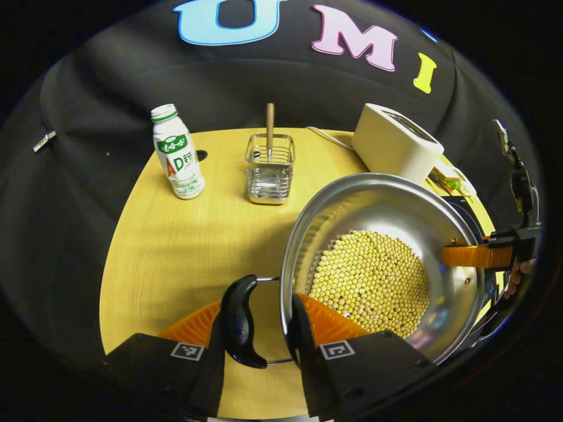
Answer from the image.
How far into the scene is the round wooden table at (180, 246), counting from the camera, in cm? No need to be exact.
25
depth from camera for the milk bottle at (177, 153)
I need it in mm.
237
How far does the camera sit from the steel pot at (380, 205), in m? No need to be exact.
0.22
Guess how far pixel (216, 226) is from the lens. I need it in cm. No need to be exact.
29
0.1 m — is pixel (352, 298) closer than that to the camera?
no
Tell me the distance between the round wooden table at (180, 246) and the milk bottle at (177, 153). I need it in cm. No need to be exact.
16
